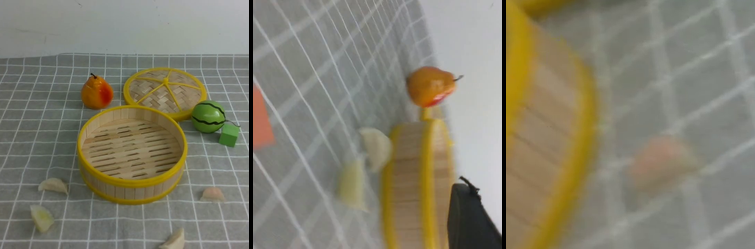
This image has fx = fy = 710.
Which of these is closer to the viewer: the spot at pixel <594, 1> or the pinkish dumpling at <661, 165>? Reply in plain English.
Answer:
The pinkish dumpling at <661, 165> is closer.
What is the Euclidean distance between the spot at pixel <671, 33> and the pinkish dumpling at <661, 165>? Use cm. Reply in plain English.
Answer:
10.2 centimeters or so.
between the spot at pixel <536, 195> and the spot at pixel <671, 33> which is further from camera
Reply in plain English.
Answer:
I'd go with the spot at pixel <671, 33>.
